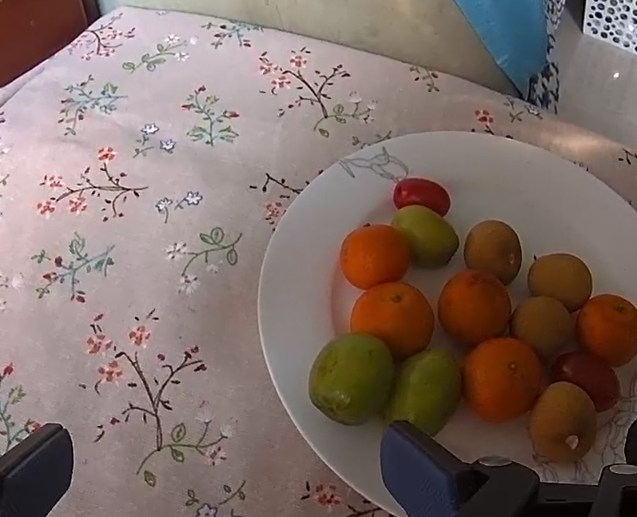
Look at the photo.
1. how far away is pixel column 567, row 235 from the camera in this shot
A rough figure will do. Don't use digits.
Twenty-nine centimetres.
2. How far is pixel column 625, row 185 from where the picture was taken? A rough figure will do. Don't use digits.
Thirty-one centimetres.
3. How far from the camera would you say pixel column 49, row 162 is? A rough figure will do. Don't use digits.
Thirty-one centimetres.
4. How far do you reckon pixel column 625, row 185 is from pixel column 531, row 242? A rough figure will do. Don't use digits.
Nine centimetres.
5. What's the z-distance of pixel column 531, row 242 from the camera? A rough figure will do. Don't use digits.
Twenty-eight centimetres.
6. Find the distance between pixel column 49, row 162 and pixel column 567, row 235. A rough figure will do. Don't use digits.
Twenty-nine centimetres.
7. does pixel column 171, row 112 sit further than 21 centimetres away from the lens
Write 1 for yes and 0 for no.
1
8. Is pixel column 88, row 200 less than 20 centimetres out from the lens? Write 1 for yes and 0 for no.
0
